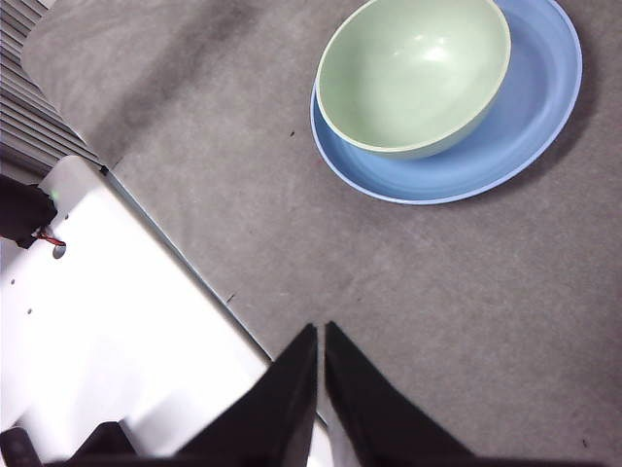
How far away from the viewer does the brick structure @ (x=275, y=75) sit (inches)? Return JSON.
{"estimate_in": null}
Give a pixel on a bowl, and its distance along the optical axis in inches. Return JSON.
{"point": [414, 76], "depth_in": 14.5}
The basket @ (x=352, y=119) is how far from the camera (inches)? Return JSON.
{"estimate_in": null}
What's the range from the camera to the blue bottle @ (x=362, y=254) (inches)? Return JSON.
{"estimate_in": null}
Give a pixel on a white base structure, and its distance along the optical axis in inches. Return JSON.
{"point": [108, 320], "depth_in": 16.5}
Is pixel (x=580, y=313) at less than 5.2 inches from the camera? Return JSON.
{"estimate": false}
I'd like the distance from the camera to pixel (x=499, y=341). Measure in inches. Return JSON.
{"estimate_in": 11.3}
Estimate the real-world distance between the plate @ (x=529, y=116) and pixel (x=455, y=106). Measure in inches. Return JSON.
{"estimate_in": 2.2}
